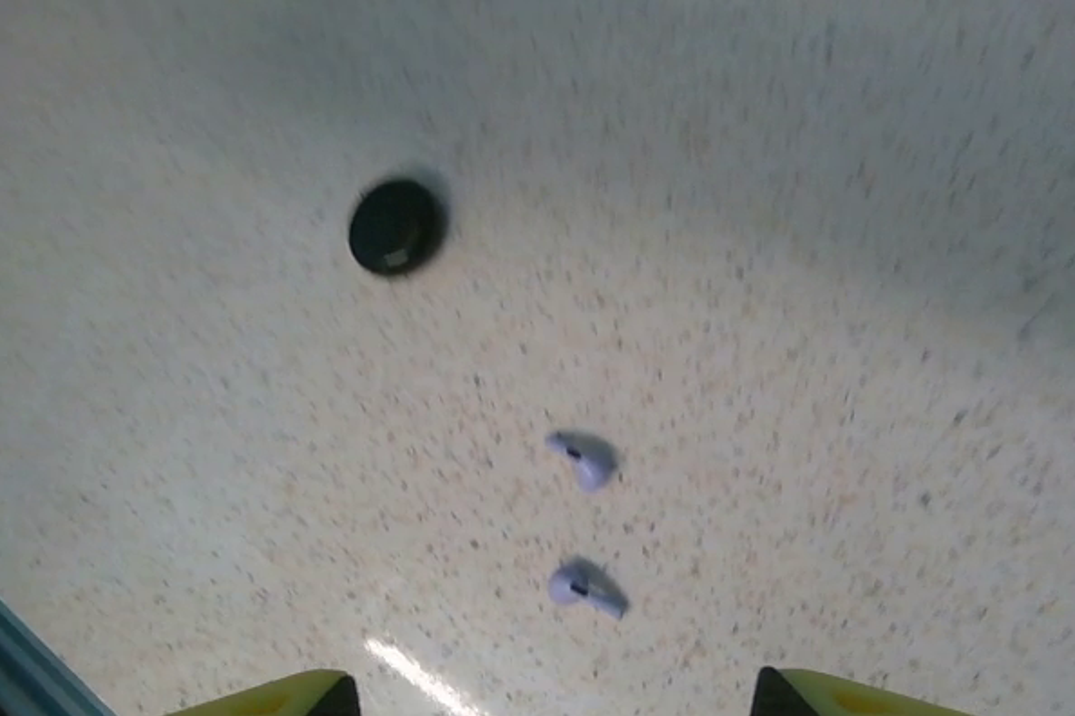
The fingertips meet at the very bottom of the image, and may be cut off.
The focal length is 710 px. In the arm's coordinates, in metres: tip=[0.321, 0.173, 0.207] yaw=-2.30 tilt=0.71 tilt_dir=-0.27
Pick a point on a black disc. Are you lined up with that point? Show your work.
Black disc: at (395, 226)
Where the gripper would land if it went straight down: (734, 605)
Error right in the picture ≈ -0.144 m
Error up in the picture ≈ 0.173 m
Picture right, in the arm's axes = (cos(yaw), sin(yaw)) = (cos(-2.30), sin(-2.30)) = (-0.666, -0.746)
Picture up, in the arm's axes = (-sin(yaw), cos(yaw)) = (0.746, -0.666)
Move = error right × picture right + error up × picture up = -0.144 × (-0.666, -0.746) + 0.173 × (0.746, -0.666) = (0.225, -0.008) m
Target = tip + move = (0.321, 0.173) + (0.225, -0.008) = (0.546, 0.165) m
Length of the move = √(0.225² + (-0.008)²) = 0.225 m
Lined up (within 0.02 m)? 0.225 ≥ 0.02, so no
